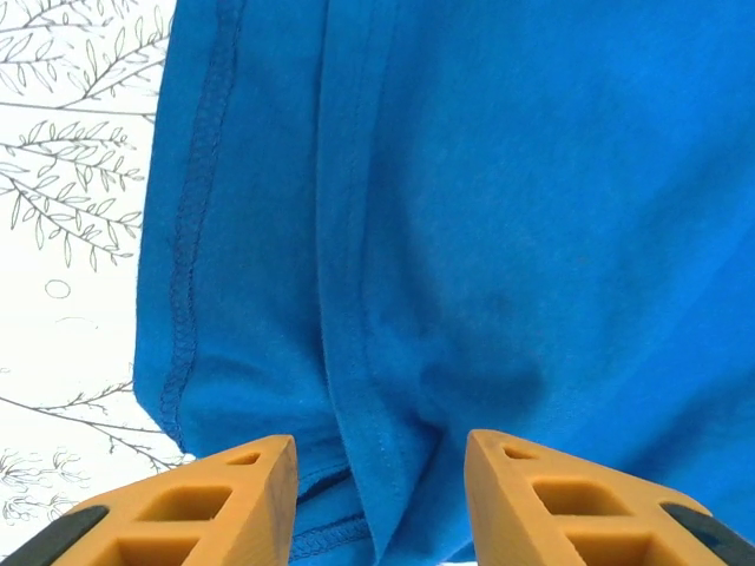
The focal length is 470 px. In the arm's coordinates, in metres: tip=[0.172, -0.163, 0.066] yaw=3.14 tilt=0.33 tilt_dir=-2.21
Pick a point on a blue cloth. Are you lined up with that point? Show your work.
Blue cloth: at (439, 218)
Spot straight below the gripper: (350, 372)
Error right in the image ≈ 0.027 m
Error up in the image ≈ 0.045 m
Image right, in the arm's axes = (cos(yaw), sin(yaw)) = (cos(3.14), sin(3.14)) = (-1.000, 0.002)
Image up, in the arm's axes = (-sin(yaw), cos(yaw)) = (-0.002, -1.000)
Move = error right × image right + error up × image up = 0.027 × (-1.000, 0.002) + 0.045 × (-0.002, -1.000) = (-0.027, -0.045) m
Goal = tip + move = (0.172, -0.163) + (-0.027, -0.045) = (0.145, -0.208) m
Length of the move = √((-0.027)² + (-0.045)²) = 0.052 m
Lined up (within 0.02 m)? 0.052 ≥ 0.02, so no
